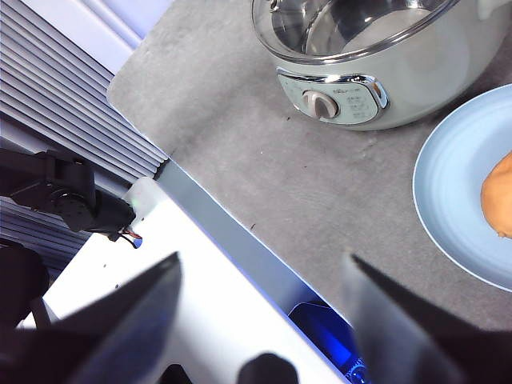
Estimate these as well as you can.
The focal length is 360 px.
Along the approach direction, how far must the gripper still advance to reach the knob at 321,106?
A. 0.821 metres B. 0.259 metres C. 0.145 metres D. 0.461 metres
B
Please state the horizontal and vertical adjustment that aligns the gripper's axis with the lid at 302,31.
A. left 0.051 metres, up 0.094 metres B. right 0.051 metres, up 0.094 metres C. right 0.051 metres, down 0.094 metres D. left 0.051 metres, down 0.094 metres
B
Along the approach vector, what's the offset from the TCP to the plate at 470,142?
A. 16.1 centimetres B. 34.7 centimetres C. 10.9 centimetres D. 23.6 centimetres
D
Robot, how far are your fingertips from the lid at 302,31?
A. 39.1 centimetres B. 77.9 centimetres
A
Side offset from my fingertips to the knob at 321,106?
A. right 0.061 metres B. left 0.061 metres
A
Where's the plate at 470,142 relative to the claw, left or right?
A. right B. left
A
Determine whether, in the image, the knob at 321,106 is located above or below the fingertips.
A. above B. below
A
